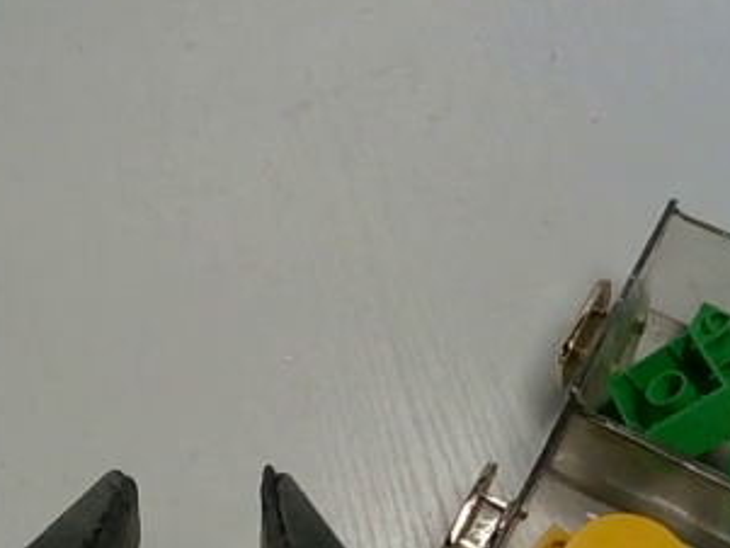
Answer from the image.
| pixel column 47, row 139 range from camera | 42.9 cm |
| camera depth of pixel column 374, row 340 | 37.7 cm |
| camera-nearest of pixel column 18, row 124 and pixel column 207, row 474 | pixel column 207, row 474 |
